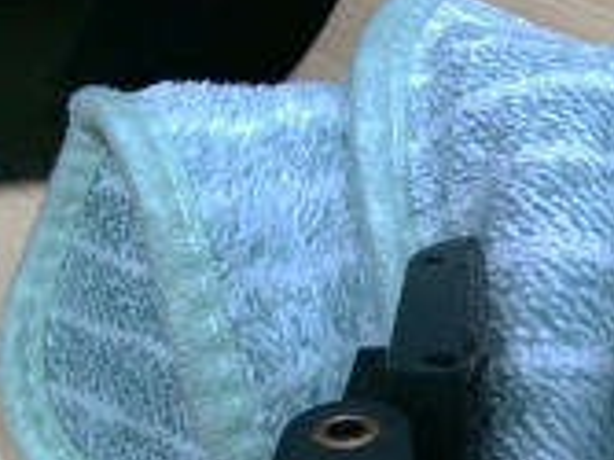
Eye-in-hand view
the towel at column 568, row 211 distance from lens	10 cm
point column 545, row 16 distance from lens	24 cm
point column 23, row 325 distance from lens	16 cm
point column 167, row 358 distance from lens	14 cm
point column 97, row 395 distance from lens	14 cm
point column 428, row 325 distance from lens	8 cm
